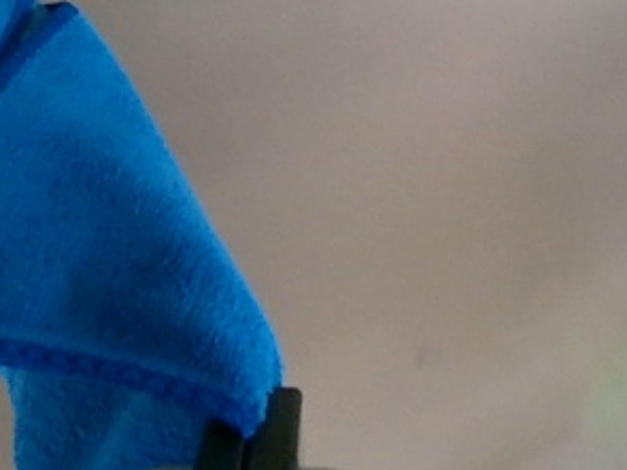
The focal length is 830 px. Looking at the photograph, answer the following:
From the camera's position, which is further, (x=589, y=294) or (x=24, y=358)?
(x=589, y=294)

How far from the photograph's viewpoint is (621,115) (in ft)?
2.566

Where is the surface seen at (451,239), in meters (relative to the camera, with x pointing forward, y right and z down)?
(0.684, 0.114, 0.002)

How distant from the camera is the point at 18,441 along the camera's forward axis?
227 mm

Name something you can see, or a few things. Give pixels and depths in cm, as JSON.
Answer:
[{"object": "towel", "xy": [77, 254], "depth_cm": 21.5}]

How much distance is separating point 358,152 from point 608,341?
434 millimetres

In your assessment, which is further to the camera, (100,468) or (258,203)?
(258,203)

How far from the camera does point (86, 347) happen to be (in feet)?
0.674

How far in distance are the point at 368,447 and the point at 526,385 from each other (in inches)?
7.83

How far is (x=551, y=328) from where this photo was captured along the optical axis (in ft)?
2.658

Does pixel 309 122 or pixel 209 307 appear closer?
pixel 209 307

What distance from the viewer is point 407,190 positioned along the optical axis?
63.6cm

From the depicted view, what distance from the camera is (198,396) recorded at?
0.191m

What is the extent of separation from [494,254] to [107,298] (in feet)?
1.822

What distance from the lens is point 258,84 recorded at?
0.527 meters

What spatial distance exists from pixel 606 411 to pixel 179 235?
81.0 cm

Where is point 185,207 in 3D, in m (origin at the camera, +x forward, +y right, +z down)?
(0.227, -0.035, -0.008)

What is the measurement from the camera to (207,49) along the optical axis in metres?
0.497
